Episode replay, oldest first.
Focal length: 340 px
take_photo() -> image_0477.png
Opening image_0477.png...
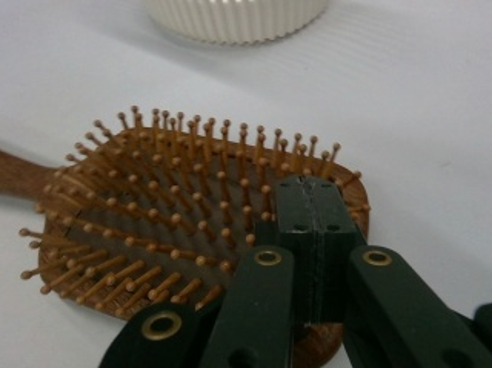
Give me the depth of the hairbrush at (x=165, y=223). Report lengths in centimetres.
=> Approximately 12.1 centimetres
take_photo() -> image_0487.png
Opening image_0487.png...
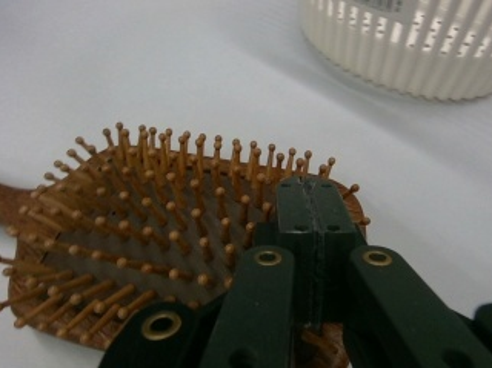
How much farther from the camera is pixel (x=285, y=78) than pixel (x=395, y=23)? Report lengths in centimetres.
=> Approximately 5.0 centimetres
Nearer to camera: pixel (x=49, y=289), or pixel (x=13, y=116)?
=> Pixel (x=49, y=289)
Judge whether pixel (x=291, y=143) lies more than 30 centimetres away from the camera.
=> No
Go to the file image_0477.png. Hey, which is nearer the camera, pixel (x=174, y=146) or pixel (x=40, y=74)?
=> Pixel (x=174, y=146)
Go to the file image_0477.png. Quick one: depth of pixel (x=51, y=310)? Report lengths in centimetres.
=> Approximately 14.0 centimetres
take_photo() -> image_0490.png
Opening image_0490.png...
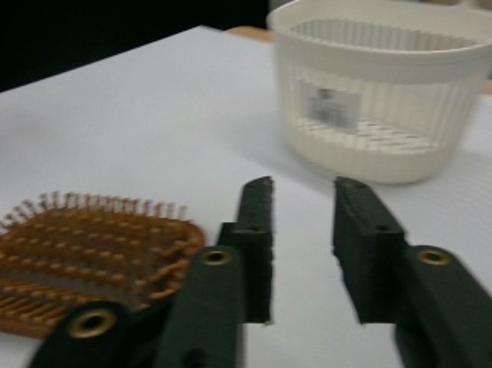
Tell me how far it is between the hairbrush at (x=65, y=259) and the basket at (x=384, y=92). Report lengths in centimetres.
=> Approximately 20.5 centimetres
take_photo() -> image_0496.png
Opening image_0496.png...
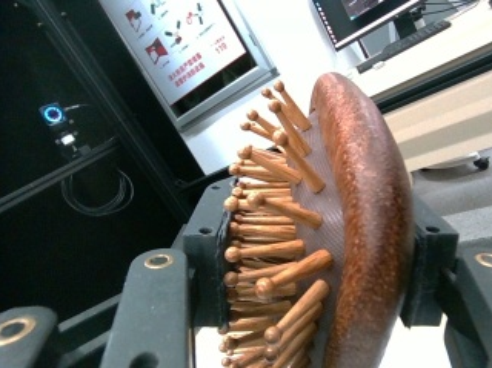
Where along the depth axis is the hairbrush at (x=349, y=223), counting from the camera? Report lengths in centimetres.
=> Approximately 6.9 centimetres
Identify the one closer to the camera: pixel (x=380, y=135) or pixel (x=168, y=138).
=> Pixel (x=380, y=135)
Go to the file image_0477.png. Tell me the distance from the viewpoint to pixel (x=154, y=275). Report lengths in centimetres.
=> Approximately 10.6 centimetres
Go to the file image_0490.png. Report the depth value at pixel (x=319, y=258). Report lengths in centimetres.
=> Approximately 19.8 centimetres
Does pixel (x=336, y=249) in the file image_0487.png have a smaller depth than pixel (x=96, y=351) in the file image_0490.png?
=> No
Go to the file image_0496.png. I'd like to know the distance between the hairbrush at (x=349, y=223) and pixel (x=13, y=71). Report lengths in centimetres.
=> Approximately 152.5 centimetres
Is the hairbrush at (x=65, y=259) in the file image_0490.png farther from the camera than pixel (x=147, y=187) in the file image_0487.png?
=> Yes
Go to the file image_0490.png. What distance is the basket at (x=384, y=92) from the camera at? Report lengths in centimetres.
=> Approximately 18.8 centimetres
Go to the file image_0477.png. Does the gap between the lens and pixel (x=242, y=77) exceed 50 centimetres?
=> No
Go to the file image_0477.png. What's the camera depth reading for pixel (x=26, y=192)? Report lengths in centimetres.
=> Approximately 16.8 centimetres
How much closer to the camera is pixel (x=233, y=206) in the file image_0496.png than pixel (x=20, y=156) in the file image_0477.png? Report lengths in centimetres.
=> 9.9 centimetres
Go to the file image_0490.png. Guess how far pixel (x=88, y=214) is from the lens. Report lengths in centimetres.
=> Approximately 21.8 centimetres
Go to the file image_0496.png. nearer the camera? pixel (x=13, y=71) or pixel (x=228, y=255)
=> Pixel (x=228, y=255)
